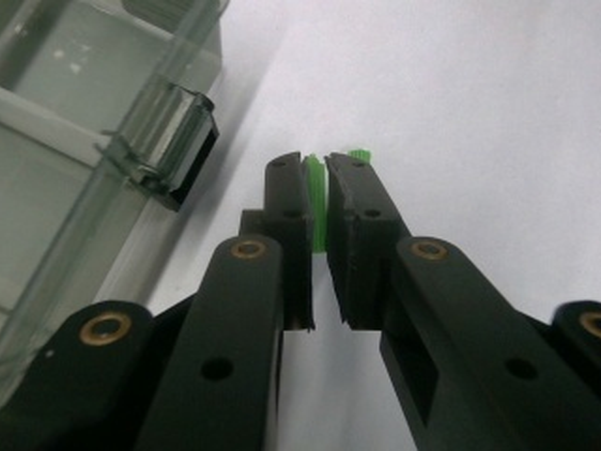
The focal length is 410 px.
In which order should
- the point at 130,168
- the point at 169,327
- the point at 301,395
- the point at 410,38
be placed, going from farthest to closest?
the point at 410,38
the point at 301,395
the point at 130,168
the point at 169,327

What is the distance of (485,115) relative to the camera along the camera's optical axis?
0.140m

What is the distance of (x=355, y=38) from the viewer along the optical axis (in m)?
0.139

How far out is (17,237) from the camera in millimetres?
114

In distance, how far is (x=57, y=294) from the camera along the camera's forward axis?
0.081 meters

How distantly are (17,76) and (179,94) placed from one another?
68mm

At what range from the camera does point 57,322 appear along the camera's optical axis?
0.281 ft

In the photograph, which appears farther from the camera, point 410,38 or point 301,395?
point 410,38

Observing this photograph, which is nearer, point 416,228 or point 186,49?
point 186,49

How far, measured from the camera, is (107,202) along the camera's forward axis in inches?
3.34

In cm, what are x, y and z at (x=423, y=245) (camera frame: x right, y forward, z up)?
(2.4, 7.9, -0.4)

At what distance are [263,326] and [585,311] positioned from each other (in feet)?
0.159

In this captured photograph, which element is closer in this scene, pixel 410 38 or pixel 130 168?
pixel 130 168

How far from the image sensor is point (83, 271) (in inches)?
3.50

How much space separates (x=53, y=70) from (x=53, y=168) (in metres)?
0.031

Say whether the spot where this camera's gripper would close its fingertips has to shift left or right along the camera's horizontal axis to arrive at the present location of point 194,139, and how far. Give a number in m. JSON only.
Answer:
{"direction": "left", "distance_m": 0.028}

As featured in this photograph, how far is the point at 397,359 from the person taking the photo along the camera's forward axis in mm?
80

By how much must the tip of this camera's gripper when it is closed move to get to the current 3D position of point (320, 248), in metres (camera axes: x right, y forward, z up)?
(0.003, 0.003, -0.011)

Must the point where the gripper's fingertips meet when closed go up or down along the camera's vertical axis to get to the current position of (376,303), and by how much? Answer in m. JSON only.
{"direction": "down", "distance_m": 0.021}

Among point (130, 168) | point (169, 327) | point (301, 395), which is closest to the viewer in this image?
point (169, 327)

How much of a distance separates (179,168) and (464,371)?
0.243 ft

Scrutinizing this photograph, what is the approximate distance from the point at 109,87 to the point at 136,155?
53 mm

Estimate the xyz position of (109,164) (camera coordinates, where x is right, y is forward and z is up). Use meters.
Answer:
(-0.038, 0.081, 0.012)

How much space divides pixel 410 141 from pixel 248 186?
5.5 cm

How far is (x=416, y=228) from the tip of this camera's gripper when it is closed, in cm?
4.1

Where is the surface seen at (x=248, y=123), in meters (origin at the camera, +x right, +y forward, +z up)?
(-0.016, 0.128, 0.032)

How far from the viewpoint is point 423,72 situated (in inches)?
5.49
